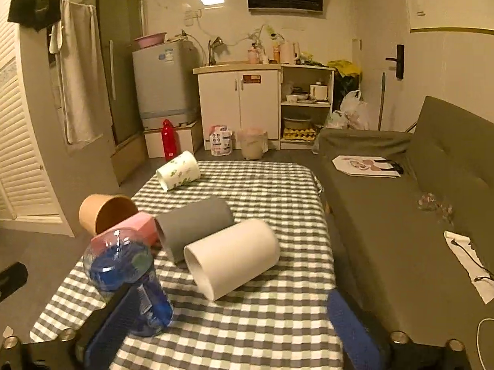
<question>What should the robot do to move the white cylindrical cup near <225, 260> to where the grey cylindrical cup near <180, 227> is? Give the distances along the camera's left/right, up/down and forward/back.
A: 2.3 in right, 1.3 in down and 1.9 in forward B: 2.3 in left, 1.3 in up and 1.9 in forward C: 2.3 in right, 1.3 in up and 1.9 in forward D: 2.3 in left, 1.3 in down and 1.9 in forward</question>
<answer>B</answer>
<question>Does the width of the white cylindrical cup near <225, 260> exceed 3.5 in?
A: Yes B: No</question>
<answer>B</answer>
